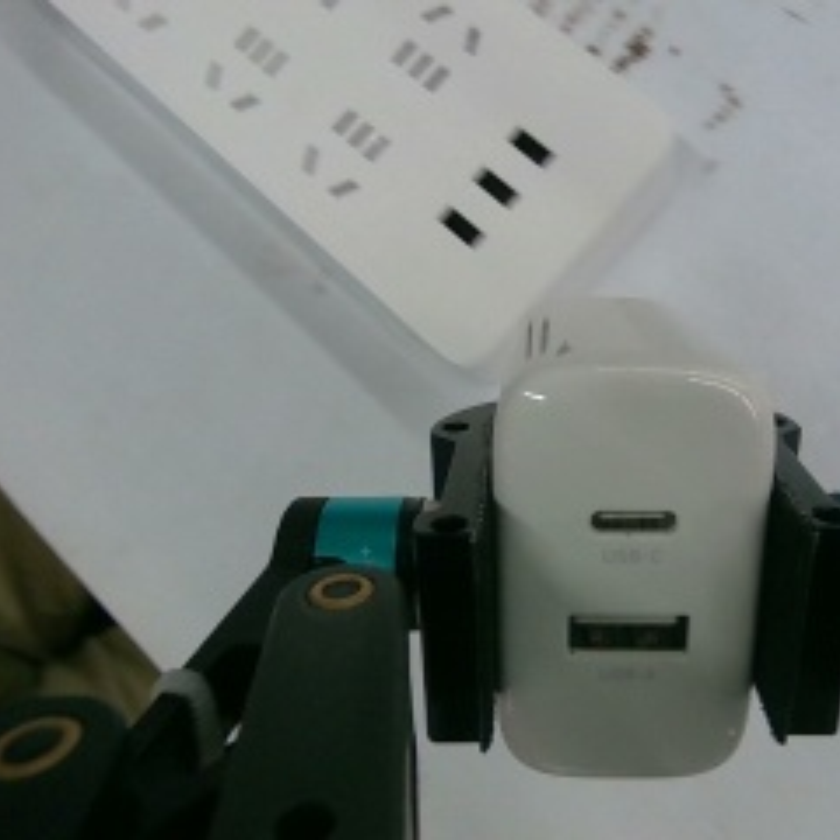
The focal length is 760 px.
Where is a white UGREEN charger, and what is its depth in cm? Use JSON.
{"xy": [635, 428], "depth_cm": 8.2}
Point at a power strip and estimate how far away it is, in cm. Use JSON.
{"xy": [418, 120], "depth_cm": 20.7}
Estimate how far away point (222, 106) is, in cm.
21.8
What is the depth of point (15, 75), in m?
0.266
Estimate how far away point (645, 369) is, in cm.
8.0
